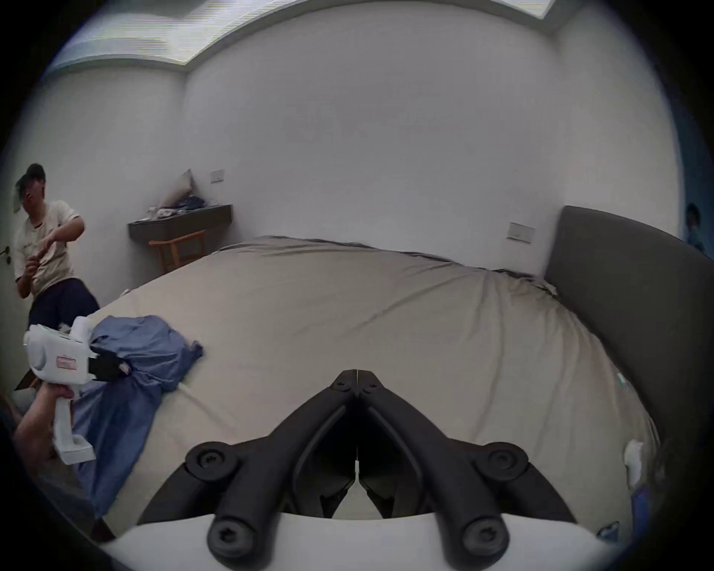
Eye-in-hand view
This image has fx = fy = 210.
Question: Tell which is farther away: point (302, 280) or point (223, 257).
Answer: point (223, 257)

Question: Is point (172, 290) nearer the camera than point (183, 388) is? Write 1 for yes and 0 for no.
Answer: 0

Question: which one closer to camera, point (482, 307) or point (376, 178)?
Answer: point (482, 307)

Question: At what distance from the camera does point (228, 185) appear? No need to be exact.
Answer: around 1360 millimetres

